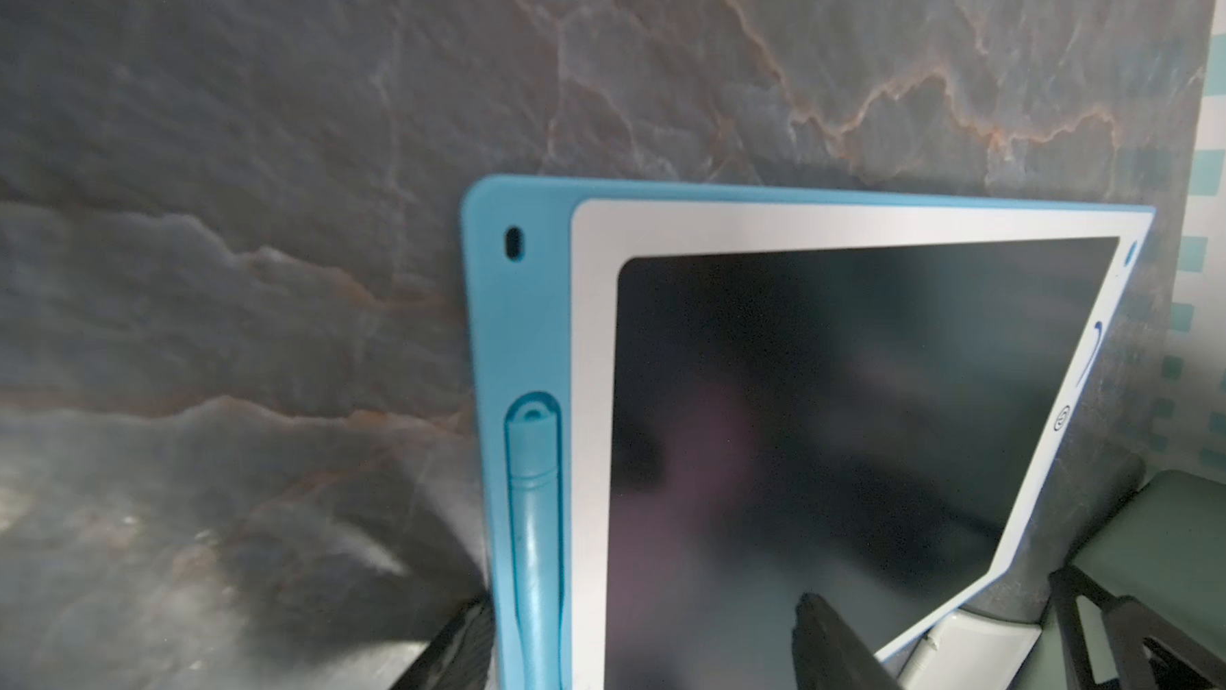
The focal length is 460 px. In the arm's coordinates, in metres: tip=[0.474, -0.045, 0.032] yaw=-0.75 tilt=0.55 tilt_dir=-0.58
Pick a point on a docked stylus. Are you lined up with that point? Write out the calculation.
Docked stylus: pixel (533, 537)
Where the gripper would land: (610, 591)
Gap right in the picture ≈ -0.016 m
Gap up in the picture ≈ 0.021 m
Picture right, in the arm's axes = (cos(yaw), sin(yaw)) = (cos(-0.75), sin(-0.75)) = (0.732, -0.682)
Picture up, in the arm's axes = (-sin(yaw), cos(yaw)) = (0.682, 0.732)
Move = gap right × picture right + gap up × picture up = -0.016 × (0.732, -0.682) + 0.021 × (0.682, 0.732) = (0.003, 0.026) m
Target = tip + move = (0.474, -0.045) + (0.003, 0.026) = (0.477, -0.019) m
Length of the move = √(0.003² + 0.026²) = 0.026 m
Lined up (within 0.02 m)? 0.026 ≥ 0.02, so no
